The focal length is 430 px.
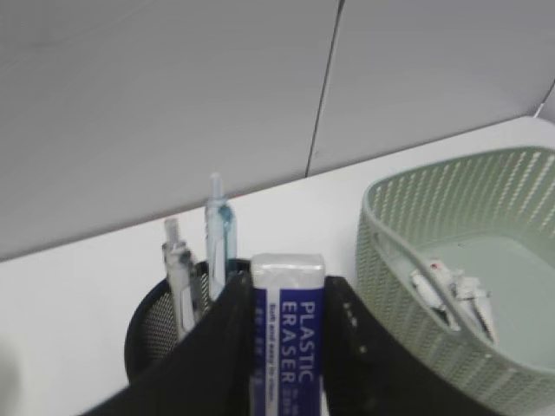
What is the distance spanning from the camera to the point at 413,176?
0.973 feet

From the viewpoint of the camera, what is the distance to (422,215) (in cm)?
32.8

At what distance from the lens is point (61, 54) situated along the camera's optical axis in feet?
0.782

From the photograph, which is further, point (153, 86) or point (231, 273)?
point (153, 86)

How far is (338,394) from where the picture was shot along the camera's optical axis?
0.092 metres

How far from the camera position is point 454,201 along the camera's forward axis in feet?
1.104

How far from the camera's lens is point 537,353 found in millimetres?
288

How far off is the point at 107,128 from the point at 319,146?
0.194 m

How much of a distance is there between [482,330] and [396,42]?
0.777 feet

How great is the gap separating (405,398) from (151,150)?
27.7cm

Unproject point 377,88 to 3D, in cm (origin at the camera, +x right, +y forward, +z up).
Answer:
(9.2, 39.2, 9.5)

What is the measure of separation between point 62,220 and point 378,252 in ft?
0.734

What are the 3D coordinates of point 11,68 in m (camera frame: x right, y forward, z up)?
(-0.142, 0.230, 0.067)

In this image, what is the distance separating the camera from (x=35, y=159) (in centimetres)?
27.1

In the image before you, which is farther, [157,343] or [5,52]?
[5,52]

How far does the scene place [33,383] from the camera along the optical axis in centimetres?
24.3

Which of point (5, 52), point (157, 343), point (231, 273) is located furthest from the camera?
point (5, 52)
